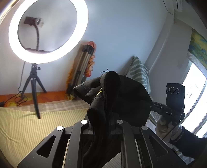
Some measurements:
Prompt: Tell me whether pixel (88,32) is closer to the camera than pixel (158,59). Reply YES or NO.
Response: YES

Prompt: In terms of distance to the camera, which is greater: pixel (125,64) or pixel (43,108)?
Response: Pixel (125,64)

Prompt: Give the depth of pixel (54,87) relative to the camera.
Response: 39.5cm

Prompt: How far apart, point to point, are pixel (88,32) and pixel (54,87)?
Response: 34.8cm

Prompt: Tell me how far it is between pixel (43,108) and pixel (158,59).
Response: 150.9cm

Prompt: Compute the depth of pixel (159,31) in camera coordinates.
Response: 80.5cm

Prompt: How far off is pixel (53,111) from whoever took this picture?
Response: 29.0cm

